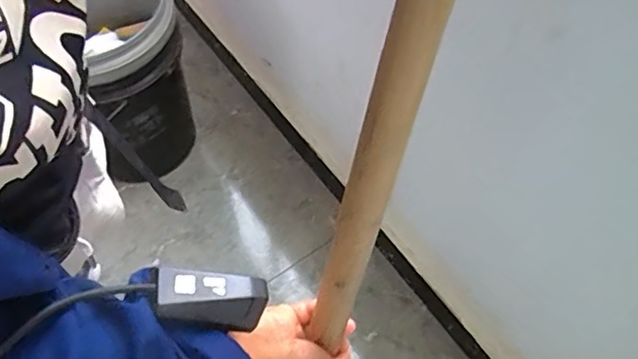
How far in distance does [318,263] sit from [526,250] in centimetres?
46.1

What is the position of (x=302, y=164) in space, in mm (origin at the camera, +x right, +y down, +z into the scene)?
(-41, -36, 1318)

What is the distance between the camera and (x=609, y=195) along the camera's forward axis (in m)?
0.621

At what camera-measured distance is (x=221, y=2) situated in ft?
4.107

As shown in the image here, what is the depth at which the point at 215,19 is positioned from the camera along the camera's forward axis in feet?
4.431

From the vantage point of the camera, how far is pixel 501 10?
2.015 ft

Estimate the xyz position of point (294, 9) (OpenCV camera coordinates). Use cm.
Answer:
(-4.4, -30.5, 97.5)

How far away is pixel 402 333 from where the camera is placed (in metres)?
1.113

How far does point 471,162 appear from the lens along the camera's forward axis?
0.800m

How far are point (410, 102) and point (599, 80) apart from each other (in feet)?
1.162

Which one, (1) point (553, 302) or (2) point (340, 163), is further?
(2) point (340, 163)

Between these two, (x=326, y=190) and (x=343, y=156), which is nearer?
(x=343, y=156)

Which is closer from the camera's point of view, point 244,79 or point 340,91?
point 340,91

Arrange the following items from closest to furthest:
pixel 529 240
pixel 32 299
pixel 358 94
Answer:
1. pixel 32 299
2. pixel 529 240
3. pixel 358 94

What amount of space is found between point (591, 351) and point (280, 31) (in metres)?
0.768

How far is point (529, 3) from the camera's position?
57.3 cm

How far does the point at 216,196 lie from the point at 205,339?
97.5cm

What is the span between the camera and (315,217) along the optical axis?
1214 mm

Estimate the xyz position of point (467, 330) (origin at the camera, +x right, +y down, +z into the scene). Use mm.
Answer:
(283, 286, 1035)

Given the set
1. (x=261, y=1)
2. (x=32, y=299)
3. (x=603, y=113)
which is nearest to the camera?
(x=32, y=299)

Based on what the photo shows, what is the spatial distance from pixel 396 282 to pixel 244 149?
1.638ft

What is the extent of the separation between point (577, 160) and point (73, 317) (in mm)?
558

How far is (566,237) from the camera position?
714 millimetres
